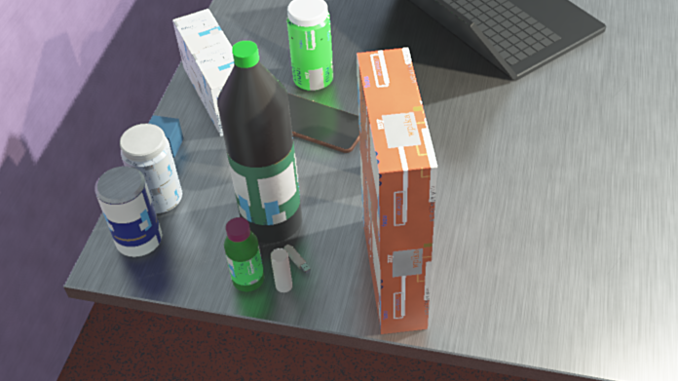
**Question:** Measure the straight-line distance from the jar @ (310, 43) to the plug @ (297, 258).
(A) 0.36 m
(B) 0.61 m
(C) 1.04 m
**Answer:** A

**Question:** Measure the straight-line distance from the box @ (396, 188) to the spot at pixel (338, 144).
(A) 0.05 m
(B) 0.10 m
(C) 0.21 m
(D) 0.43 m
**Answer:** D

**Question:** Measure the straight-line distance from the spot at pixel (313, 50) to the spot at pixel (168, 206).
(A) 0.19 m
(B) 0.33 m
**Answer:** B

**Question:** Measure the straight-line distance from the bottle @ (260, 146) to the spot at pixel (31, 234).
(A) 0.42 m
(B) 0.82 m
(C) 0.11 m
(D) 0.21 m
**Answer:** B

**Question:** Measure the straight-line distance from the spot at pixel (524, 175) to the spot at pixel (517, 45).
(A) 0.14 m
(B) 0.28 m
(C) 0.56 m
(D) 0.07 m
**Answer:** B

